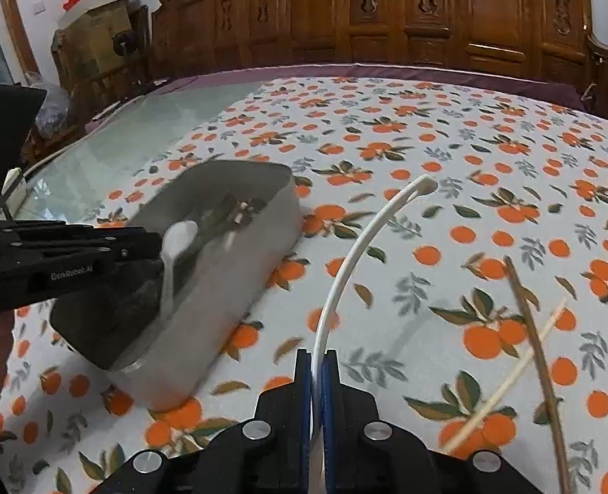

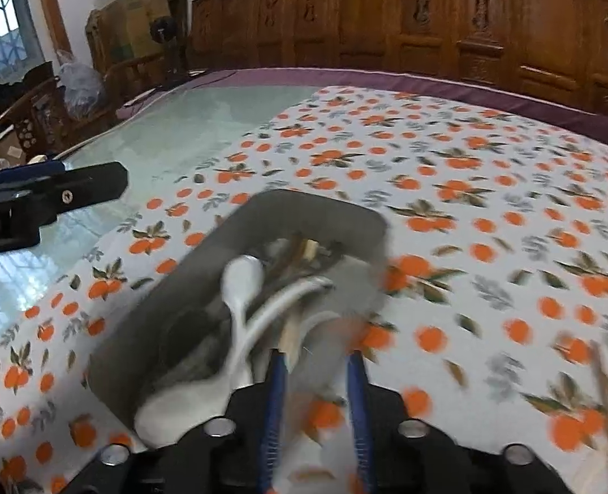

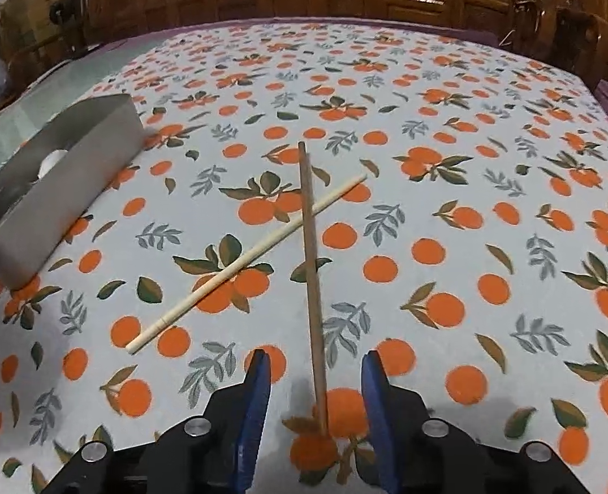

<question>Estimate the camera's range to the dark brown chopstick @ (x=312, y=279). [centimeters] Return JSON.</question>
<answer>{"answer_cm": 18.9}</answer>
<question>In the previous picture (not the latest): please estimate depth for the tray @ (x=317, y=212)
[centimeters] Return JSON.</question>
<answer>{"answer_cm": 27.8}</answer>
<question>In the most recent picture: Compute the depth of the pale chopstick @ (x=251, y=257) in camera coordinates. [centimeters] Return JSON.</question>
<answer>{"answer_cm": 20.6}</answer>
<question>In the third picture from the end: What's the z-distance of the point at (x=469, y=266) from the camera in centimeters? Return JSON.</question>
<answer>{"answer_cm": 23.9}</answer>
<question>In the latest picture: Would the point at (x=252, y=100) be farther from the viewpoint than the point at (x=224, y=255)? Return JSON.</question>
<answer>{"answer": true}</answer>
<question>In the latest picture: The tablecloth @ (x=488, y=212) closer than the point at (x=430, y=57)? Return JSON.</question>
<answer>{"answer": true}</answer>
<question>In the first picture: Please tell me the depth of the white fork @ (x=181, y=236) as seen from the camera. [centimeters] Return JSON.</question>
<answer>{"answer_cm": 28.7}</answer>
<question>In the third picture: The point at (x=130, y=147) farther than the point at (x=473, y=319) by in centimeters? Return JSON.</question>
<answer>{"answer_cm": 13.0}</answer>
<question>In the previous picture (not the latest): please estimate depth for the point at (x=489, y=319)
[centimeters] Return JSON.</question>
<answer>{"answer_cm": 22.2}</answer>
